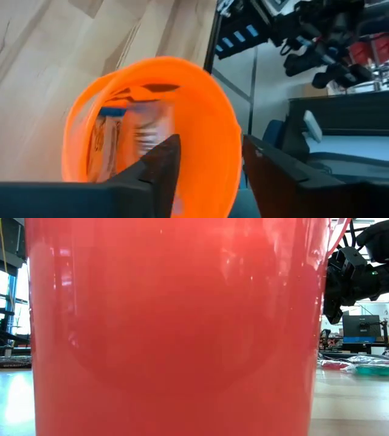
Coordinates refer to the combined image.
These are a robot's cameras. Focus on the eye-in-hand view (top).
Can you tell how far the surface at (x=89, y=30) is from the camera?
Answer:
8.9 inches
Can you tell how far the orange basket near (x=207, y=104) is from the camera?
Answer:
8.1 inches
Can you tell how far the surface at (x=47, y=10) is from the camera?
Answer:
7.8 inches
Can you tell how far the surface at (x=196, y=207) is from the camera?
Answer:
7.5 inches
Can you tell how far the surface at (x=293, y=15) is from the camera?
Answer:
22.0 inches
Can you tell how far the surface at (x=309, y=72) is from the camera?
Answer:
19.2 inches
